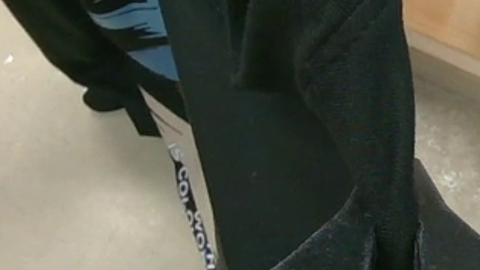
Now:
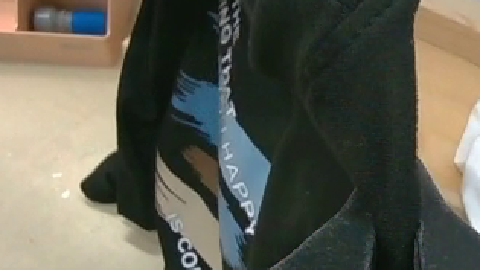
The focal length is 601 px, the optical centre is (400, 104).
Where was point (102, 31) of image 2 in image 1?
out of view
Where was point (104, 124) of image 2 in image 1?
hidden
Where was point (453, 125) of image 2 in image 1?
out of view
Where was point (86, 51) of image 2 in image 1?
out of view
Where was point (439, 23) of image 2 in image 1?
out of view
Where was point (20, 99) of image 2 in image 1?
out of view
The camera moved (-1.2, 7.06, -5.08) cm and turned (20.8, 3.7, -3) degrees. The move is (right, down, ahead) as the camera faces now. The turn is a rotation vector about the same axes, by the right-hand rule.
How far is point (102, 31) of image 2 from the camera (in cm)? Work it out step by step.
Match in image 1: out of view, so can't triangulate
Depth ≈ 60.6 cm
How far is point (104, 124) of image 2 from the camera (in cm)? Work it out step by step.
Match in image 1: hidden, so can't triangulate
Depth ≈ 56.1 cm
